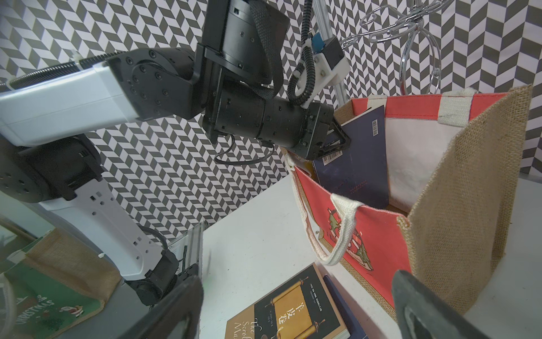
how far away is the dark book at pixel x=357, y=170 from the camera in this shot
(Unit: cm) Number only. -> 34.0
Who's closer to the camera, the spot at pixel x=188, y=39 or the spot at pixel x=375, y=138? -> spot at pixel x=375, y=138
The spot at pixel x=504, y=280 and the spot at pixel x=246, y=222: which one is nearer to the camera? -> spot at pixel x=504, y=280
